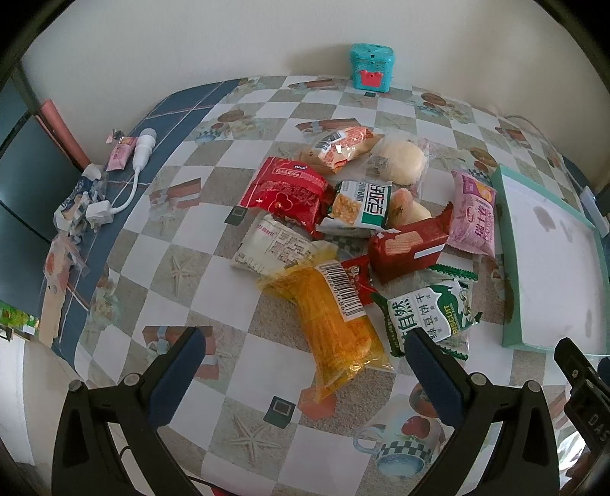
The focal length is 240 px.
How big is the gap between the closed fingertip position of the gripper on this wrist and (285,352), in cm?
7.0

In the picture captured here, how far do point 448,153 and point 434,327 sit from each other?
0.263m

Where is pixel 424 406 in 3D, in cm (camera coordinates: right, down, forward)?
(10.2, 12.2, 15.2)

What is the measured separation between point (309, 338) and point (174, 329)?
0.465 ft

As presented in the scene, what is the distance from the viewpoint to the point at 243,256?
0.208 metres

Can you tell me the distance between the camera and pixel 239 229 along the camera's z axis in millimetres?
242

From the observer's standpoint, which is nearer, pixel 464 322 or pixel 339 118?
pixel 464 322

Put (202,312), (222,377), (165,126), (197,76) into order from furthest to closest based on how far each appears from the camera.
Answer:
(197,76) > (165,126) > (202,312) > (222,377)

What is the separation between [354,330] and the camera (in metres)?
0.148

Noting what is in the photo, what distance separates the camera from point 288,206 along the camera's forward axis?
0.705 feet

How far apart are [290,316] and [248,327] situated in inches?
1.54

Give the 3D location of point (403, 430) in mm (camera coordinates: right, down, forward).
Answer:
(83, 140, 145)

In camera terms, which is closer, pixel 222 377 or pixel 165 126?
pixel 222 377

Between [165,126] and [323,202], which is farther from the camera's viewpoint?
[165,126]

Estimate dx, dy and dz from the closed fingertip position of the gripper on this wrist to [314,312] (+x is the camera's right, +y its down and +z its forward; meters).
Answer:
(0.007, -0.001, 0.024)

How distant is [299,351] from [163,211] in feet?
0.814

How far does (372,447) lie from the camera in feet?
0.464

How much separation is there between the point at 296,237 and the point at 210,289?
0.323 ft

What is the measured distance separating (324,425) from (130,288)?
0.852 feet

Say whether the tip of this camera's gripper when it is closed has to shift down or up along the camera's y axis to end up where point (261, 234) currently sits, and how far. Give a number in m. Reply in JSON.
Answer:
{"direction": "up", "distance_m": 0.061}

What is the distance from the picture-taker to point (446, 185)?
24.0cm

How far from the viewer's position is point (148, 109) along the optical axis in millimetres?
548

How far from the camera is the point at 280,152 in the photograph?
0.942ft

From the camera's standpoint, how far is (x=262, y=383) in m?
0.176

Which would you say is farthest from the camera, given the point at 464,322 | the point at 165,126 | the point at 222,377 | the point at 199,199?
the point at 165,126

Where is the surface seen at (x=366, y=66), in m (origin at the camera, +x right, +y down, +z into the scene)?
(0.112, -0.348, 0.296)

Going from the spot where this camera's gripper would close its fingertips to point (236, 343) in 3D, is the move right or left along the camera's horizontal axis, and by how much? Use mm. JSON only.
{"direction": "left", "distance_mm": 59}
